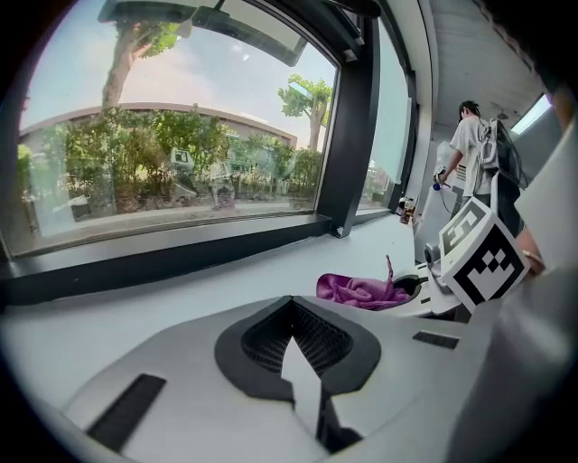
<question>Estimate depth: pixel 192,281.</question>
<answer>around 17 centimetres</answer>
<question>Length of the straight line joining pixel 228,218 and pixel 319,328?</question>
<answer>around 27 centimetres</answer>
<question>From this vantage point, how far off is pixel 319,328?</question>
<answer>around 7 centimetres</answer>
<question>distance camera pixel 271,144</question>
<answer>around 30 centimetres</answer>
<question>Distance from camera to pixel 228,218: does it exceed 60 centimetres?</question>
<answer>no</answer>
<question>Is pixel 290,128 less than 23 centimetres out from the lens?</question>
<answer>no</answer>
